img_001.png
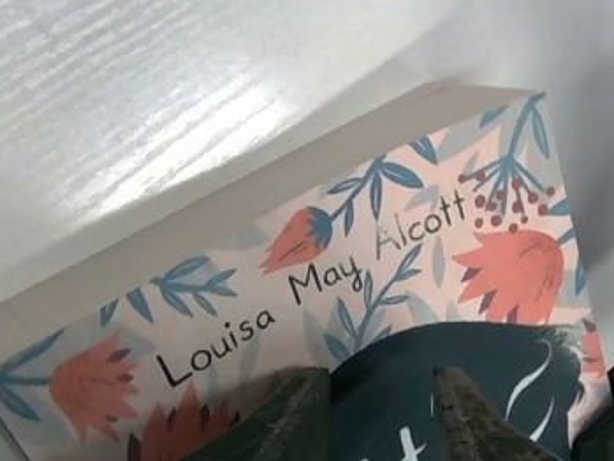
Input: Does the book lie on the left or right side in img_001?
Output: right
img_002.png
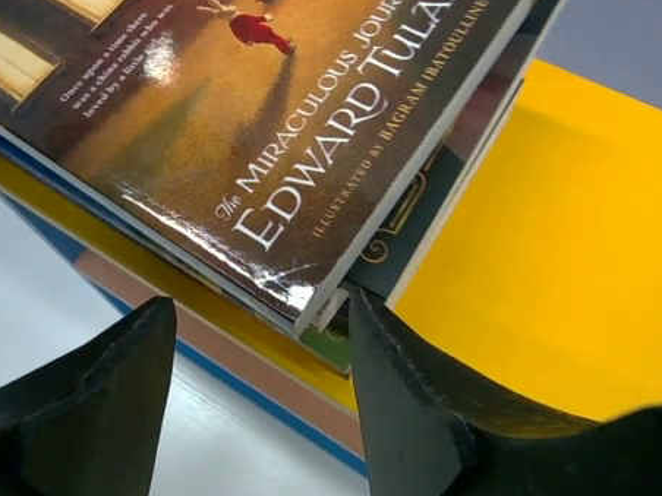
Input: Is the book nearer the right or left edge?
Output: left
